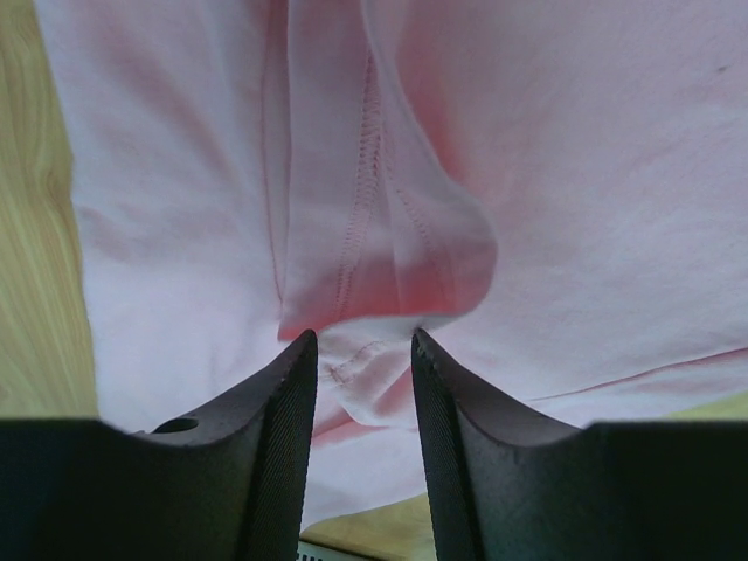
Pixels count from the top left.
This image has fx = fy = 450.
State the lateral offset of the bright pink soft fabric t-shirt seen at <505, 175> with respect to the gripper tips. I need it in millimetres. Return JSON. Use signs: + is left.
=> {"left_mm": -37}
